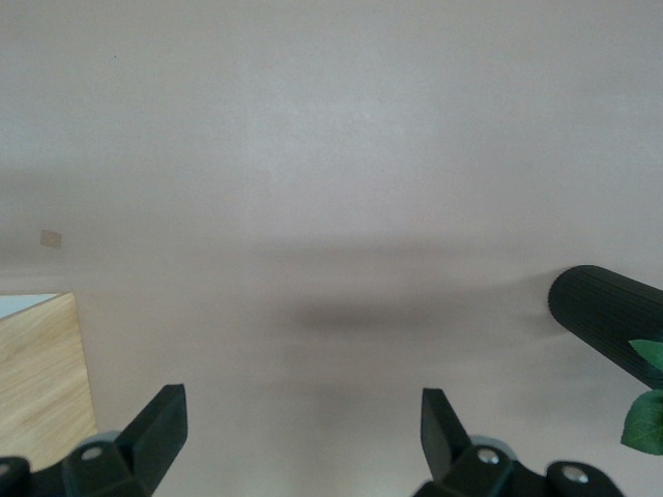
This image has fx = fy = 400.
- distance camera to point <427, 368>: 58 cm
- farther from lens, the box @ <36, 362> or the green leaf @ <646, 413>: The box
- point <119, 399> observed depth: 60 cm
- point <152, 41> camera distance: 50 cm
- point <248, 113> depth from viewpoint: 52 cm
